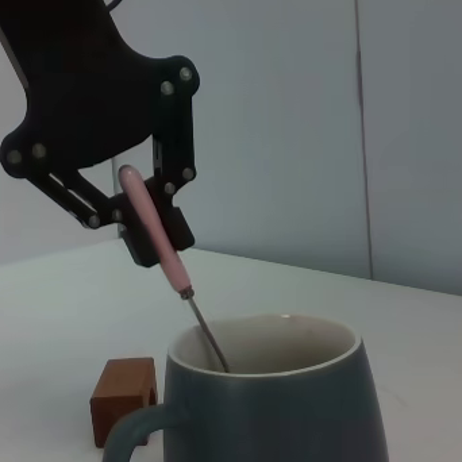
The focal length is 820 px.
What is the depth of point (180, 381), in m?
0.317
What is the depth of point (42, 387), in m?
0.566
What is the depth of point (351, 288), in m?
0.738
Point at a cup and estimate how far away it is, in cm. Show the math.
Pixel: (277, 461)
Opposite edges: (112, 431), (382, 431)
Apparent span = 382 − 112 = 270 px
True span ≈ 10.6 cm
Distance from the camera = focal length × true span ÷ apparent span = 820 × 10.6 ÷ 270 = 32.2 cm
